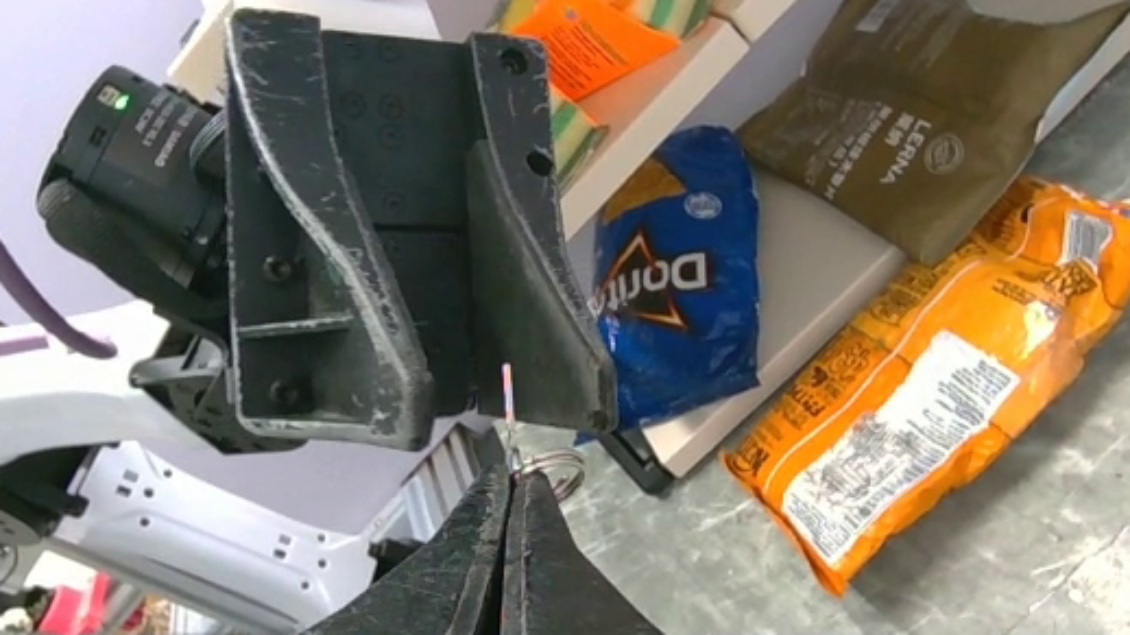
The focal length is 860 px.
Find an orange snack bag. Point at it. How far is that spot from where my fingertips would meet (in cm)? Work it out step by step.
Where the fingertips would meet: pixel (515, 486), depth ≈ 14.9 cm
Orange snack bag: pixel (974, 341), depth ≈ 48.2 cm
Forward = object depth − fingertip depth = 48.2 − 14.9 = 33.3 cm
Right of the fingertips ≈ 24.7 cm
Down from the fingertips ≈ -4.0 cm
Distance = √(forward² + right² + down²) = √(33.3² + 24.7² + (-4.0)²) = 41.7 cm
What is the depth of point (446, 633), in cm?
7.8
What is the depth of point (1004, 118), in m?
0.537
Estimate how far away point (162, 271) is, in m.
0.291
